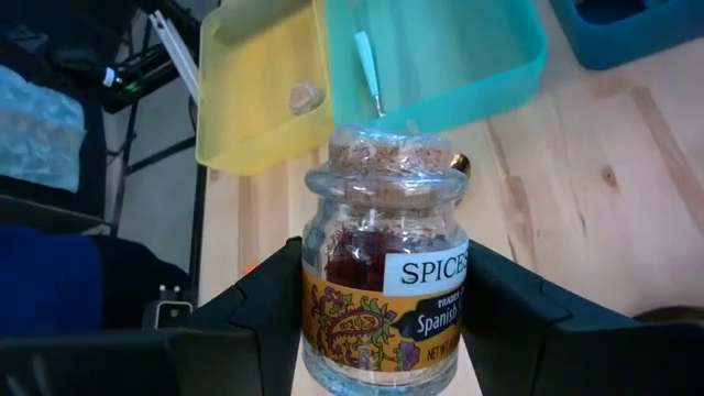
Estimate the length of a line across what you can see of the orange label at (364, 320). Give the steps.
Physical size ≈ 3.7 cm
Edges: (302, 313), (459, 333)
Size in pixels = √((459 − 302)² + (333 − 313)²) = 158 px
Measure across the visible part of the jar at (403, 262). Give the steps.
Physical size ≈ 3.7 cm
Edges: (303, 259), (465, 265)
Size in pixels = √((465 − 303)² + (265 − 259)²) = 162 px
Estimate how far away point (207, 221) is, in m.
0.480
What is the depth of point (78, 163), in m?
2.165
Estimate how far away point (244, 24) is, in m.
0.542
